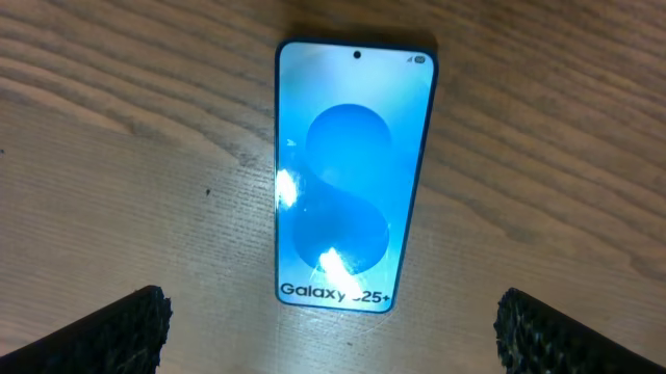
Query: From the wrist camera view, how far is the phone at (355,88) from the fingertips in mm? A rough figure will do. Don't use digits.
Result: one hundred three millimetres
